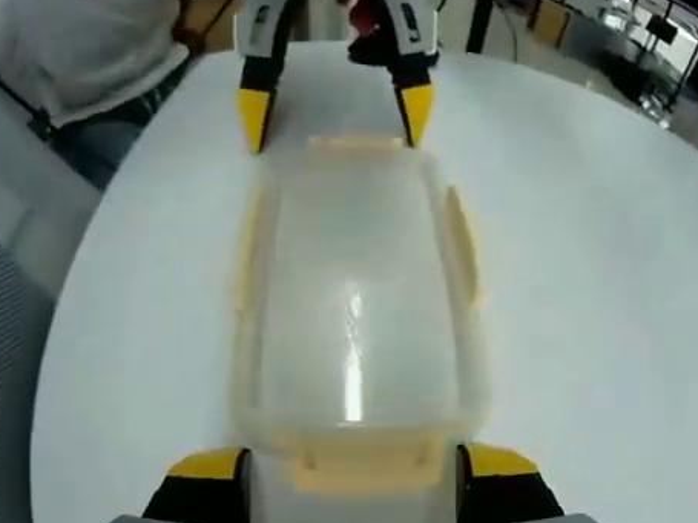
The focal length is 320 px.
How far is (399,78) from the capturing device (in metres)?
0.176

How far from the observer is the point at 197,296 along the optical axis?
154mm

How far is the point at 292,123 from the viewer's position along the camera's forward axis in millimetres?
238

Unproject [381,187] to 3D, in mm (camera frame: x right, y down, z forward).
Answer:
(20, -46, 196)

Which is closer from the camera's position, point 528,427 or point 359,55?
point 528,427

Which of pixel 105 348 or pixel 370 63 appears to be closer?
pixel 105 348

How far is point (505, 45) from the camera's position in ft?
6.933

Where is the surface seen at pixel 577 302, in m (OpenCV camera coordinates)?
(0.135, 0.021, 0.157)

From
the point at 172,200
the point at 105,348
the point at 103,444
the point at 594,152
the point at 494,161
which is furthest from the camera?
the point at 594,152

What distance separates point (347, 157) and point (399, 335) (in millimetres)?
131

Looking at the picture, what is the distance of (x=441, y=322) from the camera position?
0.463ft

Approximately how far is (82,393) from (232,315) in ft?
0.336

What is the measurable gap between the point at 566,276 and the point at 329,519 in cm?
18.4

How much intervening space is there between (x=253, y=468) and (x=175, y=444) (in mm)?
39

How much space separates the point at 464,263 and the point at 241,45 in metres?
0.183

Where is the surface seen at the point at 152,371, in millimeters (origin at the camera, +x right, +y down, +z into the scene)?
(-97, 52, 131)

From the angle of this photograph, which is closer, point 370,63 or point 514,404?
point 514,404

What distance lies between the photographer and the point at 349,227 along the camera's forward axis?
0.586 ft

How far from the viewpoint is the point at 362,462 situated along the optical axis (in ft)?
0.349

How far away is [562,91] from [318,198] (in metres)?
0.411

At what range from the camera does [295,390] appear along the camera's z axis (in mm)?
129

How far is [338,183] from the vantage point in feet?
0.649

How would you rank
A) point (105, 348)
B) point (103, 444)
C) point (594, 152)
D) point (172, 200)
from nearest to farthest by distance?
point (103, 444) < point (105, 348) < point (172, 200) < point (594, 152)
